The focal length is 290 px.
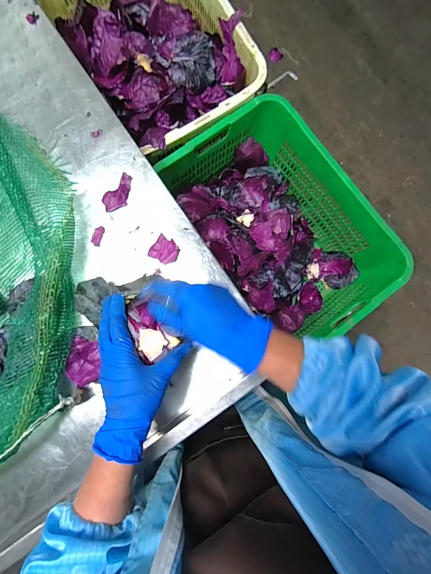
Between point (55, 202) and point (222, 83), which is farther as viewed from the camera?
point (222, 83)

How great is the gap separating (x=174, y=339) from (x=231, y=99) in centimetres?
63.9

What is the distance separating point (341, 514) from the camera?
20.9cm

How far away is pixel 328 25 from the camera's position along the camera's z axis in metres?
1.424

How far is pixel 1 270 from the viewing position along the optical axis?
0.464m

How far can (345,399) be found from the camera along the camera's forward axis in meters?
0.275

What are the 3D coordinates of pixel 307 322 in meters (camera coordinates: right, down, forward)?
(0.276, 0.107, 0.880)

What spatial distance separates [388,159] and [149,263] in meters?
1.361

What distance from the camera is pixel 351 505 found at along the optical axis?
0.216 m

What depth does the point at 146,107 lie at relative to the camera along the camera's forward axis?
751mm

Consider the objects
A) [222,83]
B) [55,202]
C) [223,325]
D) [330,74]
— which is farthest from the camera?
[330,74]

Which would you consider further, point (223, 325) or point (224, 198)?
point (224, 198)

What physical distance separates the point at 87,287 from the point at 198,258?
17.8cm

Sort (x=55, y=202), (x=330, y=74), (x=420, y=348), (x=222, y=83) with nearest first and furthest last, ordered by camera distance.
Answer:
(x=55, y=202), (x=222, y=83), (x=420, y=348), (x=330, y=74)

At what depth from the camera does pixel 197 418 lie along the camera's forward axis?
426 mm

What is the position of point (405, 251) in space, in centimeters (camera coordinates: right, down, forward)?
(45.3, -8.5, 69.8)

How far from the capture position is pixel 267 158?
0.892 m

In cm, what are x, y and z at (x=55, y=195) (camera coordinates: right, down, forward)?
(-26.7, -15.3, 48.7)

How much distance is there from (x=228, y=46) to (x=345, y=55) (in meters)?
0.977

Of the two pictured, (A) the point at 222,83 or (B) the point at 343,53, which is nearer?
(A) the point at 222,83

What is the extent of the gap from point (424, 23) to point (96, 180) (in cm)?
175.9

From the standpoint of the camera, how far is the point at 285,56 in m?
1.397

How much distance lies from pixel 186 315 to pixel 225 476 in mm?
193
